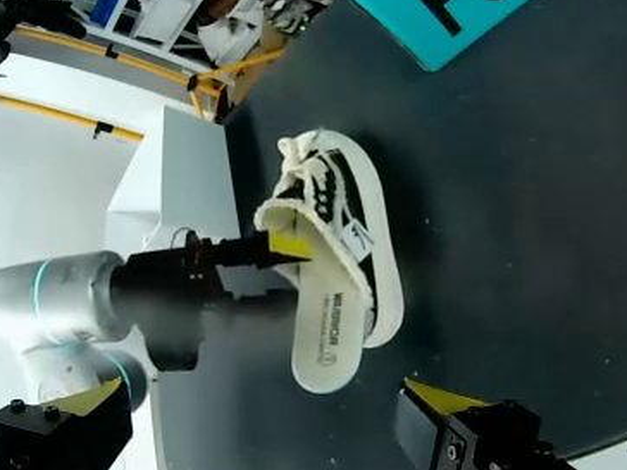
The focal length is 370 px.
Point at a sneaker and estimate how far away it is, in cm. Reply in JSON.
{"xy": [326, 200], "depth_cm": 34.2}
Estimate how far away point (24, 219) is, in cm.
148.8
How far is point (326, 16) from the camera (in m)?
0.505
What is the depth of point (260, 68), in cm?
204.1
